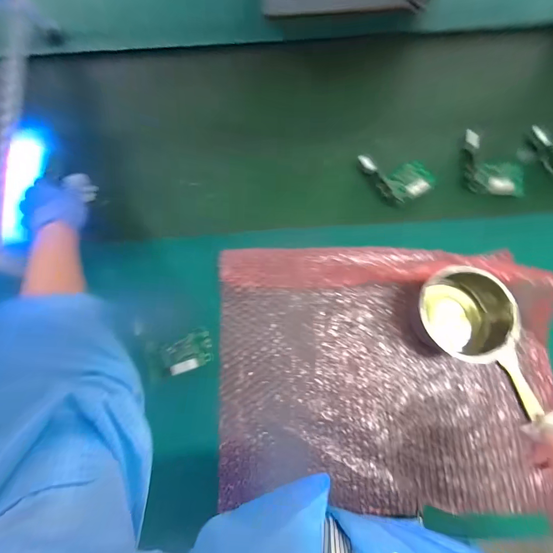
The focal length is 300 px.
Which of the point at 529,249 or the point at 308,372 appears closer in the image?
the point at 308,372

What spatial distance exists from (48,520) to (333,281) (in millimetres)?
391

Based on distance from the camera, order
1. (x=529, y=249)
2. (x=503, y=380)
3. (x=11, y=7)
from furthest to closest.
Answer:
(x=529, y=249) > (x=11, y=7) > (x=503, y=380)

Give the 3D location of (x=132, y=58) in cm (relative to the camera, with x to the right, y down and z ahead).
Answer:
(-34.5, -52.1, 71.0)

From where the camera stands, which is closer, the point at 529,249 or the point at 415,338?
the point at 415,338

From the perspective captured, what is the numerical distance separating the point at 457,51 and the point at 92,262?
937mm

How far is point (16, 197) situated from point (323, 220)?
494mm

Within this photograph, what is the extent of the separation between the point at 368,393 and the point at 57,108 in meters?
0.742

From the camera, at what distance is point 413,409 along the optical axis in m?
0.425

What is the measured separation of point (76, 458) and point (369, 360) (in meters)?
0.367

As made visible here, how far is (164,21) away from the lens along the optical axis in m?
0.725

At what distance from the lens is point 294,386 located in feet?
1.424

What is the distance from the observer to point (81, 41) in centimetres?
65.0

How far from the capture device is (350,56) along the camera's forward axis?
70.1 cm

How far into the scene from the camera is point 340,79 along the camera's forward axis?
0.696 meters

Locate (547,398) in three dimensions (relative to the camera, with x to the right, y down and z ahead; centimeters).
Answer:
(39.3, 17.7, 43.1)

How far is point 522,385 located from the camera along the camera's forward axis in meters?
0.431

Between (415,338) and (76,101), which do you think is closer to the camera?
(415,338)

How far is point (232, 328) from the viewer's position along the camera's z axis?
0.454 meters

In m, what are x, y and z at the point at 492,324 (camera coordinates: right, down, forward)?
(0.315, 0.070, 0.432)

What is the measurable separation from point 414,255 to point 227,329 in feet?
1.012

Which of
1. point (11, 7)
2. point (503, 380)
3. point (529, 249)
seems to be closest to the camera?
point (503, 380)

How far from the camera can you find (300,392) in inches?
16.95
